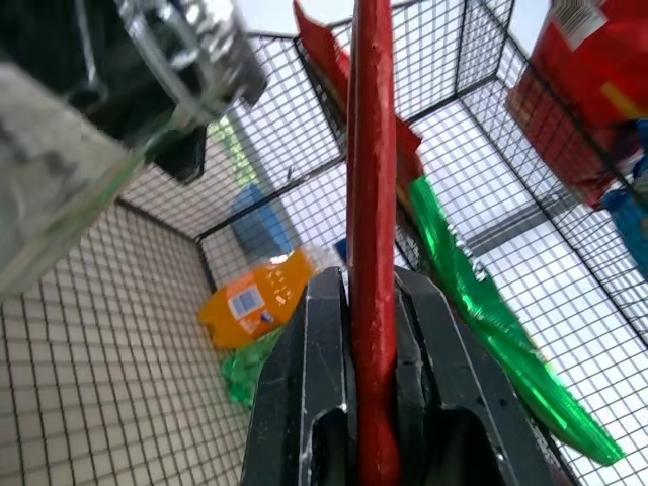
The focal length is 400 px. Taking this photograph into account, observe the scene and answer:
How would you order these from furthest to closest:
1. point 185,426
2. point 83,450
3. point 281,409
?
1. point 185,426
2. point 83,450
3. point 281,409

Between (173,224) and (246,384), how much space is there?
193mm

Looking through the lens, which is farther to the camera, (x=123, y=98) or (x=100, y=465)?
(x=100, y=465)

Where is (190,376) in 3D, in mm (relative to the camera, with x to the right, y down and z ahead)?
(-103, 109, 322)

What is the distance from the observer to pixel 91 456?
20.7 cm

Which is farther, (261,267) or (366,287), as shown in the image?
(261,267)

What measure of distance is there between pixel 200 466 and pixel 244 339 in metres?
0.108

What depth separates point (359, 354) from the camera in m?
0.062

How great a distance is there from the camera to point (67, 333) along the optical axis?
0.763 ft

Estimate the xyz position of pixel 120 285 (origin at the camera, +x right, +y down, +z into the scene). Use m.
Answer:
(-0.148, 0.033, 0.298)

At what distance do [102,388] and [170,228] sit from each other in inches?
8.44

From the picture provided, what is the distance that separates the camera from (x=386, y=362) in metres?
0.061

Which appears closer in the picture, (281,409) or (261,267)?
(281,409)

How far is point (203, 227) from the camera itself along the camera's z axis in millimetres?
500

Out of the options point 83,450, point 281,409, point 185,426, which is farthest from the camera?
point 185,426

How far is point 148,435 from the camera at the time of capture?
0.817ft

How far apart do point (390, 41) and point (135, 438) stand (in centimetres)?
26.1

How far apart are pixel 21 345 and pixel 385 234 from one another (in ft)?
0.728

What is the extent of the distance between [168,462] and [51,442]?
83 mm

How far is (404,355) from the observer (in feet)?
0.207

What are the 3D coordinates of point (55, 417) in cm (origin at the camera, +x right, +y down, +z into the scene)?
(-13.3, 8.9, 19.9)

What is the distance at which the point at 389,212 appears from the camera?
0.205 ft

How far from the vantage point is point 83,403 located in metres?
0.219
